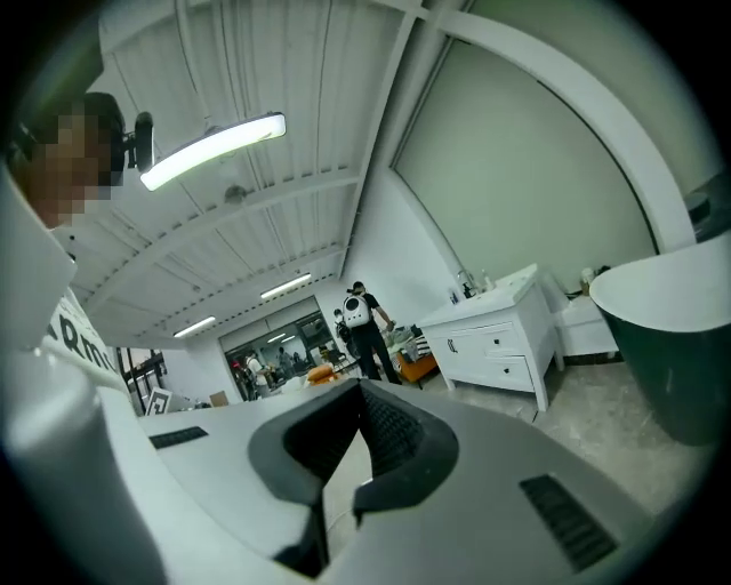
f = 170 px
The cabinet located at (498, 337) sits 2.8 feet from the camera.
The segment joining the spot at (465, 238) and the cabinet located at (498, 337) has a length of 3.4 feet.
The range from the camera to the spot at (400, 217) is 6.4 feet.
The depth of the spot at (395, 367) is 6.9 feet.
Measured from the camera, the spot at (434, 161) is 4.5 feet away.
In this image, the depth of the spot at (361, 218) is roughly 9.2 feet.
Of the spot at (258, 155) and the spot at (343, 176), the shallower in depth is the spot at (258, 155).
